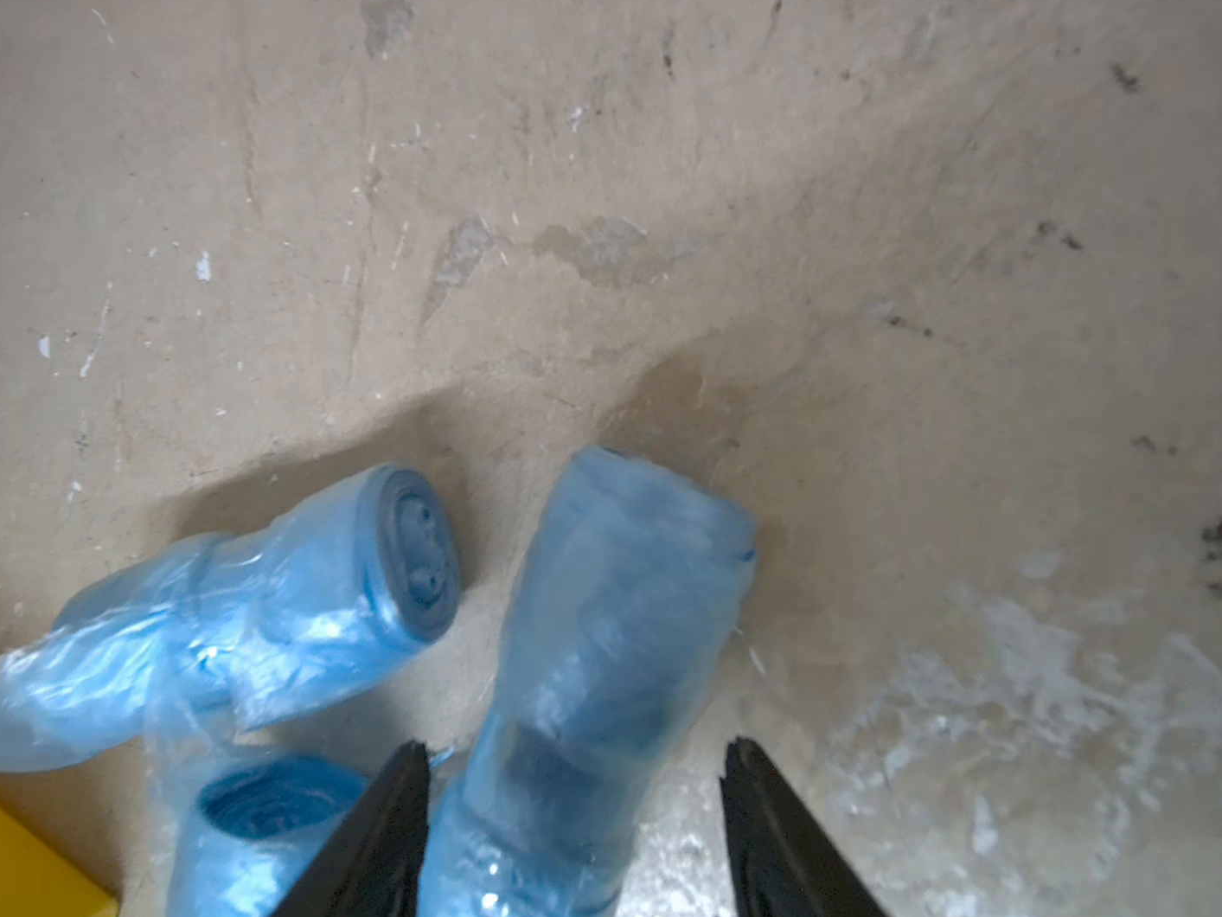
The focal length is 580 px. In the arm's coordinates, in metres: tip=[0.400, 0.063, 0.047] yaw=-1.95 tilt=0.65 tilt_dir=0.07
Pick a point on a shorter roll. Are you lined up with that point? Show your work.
Shorter roll: pixel (259, 832)
Where the gripper would land if lowered vertically: (582, 765)
Error right in the image ≈ -0.072 m
Error up in the image ≈ -0.023 m
Image right, in the arm's axes = (cos(yaw), sin(yaw)) = (cos(-1.95), sin(-1.95)) = (-0.370, -0.929)
Image up, in the arm's axes = (-sin(yaw), cos(yaw)) = (0.929, -0.370)
Move = error right · image right + error up · image up = -0.072 · (-0.370, -0.929) + (-0.023) · (0.929, -0.370) = (0.005, 0.075) m
Target = tip + move = (0.400, 0.063) + (0.005, 0.075) = (0.405, 0.138) m
Distance to move = √(0.005² + 0.075²) = 0.075 m
Lined up (within 0.02 m)? 0.075 ≥ 0.02, so no
